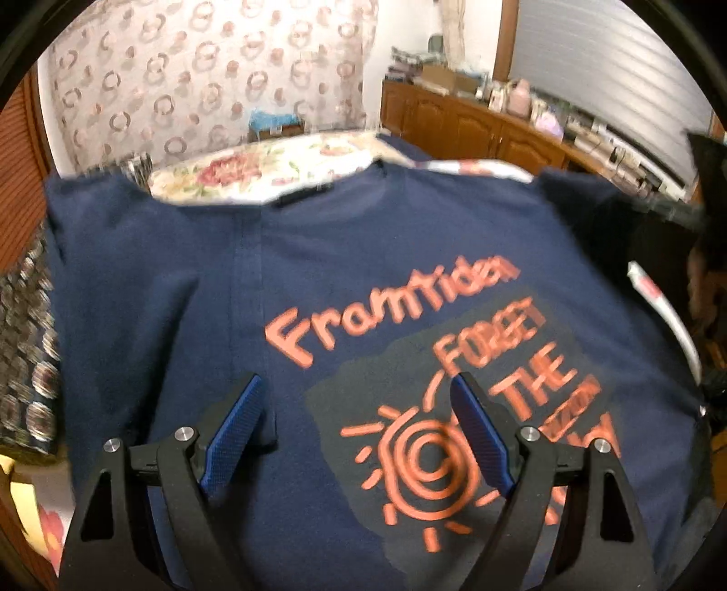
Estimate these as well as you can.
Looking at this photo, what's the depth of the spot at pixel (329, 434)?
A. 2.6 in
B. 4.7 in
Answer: B
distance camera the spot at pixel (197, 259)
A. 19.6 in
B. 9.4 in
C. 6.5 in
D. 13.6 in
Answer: C
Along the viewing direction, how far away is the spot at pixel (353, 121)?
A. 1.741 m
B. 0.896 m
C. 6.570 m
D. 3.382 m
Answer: A
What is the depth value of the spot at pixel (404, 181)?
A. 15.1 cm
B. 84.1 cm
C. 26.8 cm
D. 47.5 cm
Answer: C
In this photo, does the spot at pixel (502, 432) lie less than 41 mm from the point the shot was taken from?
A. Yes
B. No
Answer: B
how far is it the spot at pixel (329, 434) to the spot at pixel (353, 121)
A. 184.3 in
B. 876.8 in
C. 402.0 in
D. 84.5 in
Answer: D
